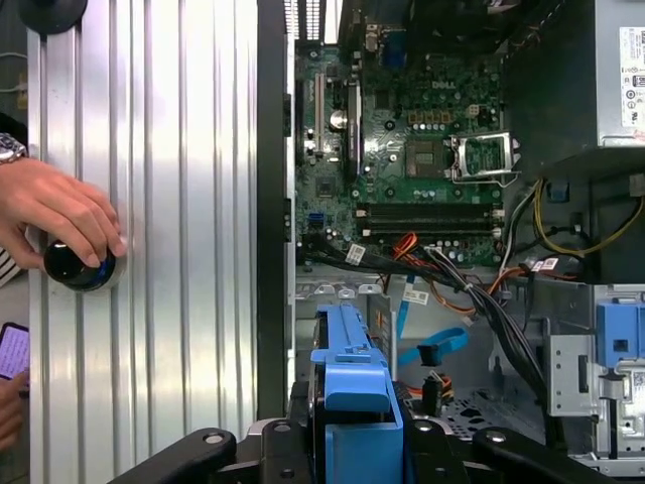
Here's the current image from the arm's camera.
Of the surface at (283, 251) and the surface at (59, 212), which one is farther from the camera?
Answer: The surface at (59, 212)
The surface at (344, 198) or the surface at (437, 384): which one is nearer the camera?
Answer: The surface at (437, 384)
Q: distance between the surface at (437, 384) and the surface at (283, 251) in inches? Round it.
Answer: 6 inches
